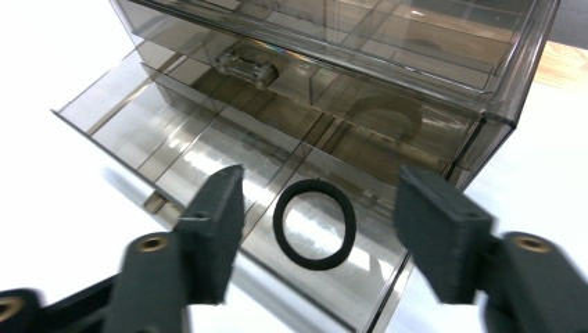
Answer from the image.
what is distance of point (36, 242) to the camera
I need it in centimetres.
20.7
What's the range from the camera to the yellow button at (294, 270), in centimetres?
no yellow button in this image
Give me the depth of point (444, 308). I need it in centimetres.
16.2
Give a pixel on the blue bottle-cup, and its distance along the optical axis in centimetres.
can't see any blue bottle-cup
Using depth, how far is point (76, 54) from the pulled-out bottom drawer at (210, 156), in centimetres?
23.6
